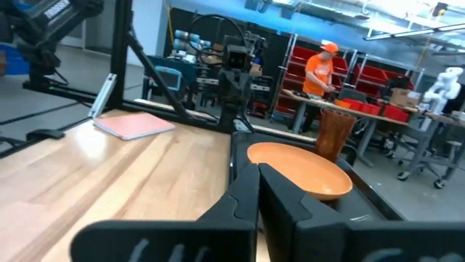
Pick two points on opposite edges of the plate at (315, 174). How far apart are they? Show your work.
True size ~ 23.5 cm
Edge pixels: (257, 143), (346, 192)
Size in pixels = sqrt((346 - 257)**2 + (192 - 143)**2) = 102 px
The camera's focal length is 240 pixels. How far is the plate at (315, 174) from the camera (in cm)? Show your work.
Depth = focal length * true size / size in pixels = 240 * 23.5 / 102 = 55.3 cm
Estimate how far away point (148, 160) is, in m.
0.476
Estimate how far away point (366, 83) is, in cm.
376.4
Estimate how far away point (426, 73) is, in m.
3.986
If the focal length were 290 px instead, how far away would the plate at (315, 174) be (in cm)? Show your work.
Depth = focal length * true size / size in pixels = 290 * 23.5 / 102 = 66.8 cm
